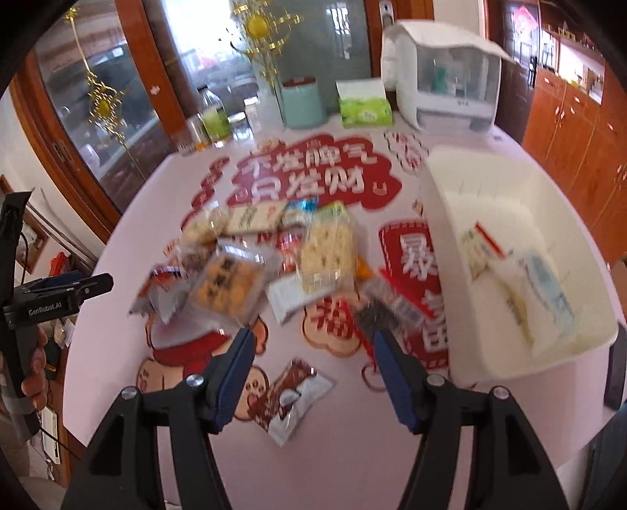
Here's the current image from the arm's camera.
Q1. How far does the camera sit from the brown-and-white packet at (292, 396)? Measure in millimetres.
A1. approximately 226mm

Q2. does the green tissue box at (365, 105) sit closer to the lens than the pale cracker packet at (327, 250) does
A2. no

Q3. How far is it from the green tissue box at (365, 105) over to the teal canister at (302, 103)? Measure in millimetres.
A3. approximately 159mm

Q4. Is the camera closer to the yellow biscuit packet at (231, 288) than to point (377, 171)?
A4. yes

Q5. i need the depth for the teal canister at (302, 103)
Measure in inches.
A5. approximately 20.0in

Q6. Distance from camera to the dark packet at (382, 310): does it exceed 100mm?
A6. yes

